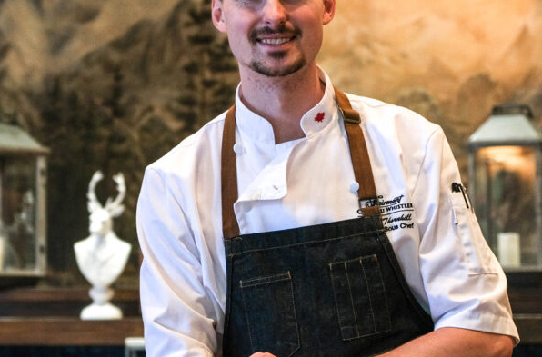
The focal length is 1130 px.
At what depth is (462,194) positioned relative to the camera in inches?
69.4

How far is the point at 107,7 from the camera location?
5.84 m

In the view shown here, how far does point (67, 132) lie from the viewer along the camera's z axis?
18.8 ft

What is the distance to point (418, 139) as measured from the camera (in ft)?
5.83

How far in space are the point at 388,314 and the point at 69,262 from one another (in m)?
4.06

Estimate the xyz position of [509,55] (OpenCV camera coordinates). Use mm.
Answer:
(1179, -608, 5689)

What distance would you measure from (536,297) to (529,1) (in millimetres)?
2152

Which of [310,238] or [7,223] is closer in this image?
[310,238]

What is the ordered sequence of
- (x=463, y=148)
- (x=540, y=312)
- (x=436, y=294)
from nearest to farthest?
(x=436, y=294), (x=540, y=312), (x=463, y=148)

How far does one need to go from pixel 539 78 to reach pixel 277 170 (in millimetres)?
4116

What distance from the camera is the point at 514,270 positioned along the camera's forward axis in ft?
13.9

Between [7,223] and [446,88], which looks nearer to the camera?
[7,223]

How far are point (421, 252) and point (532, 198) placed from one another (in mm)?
3078

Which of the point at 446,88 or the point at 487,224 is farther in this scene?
the point at 446,88

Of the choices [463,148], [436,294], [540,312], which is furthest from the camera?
[463,148]

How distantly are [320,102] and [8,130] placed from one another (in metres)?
3.12

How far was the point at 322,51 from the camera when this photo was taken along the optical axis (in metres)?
5.68

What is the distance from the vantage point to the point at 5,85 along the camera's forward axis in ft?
19.1

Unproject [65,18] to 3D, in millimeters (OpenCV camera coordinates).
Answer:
(-1071, -834, 5839)

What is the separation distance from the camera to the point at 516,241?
437 centimetres

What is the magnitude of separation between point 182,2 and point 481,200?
2008 mm

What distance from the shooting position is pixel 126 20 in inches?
229

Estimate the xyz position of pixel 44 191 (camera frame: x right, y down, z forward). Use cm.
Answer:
(-97, 5, 482)
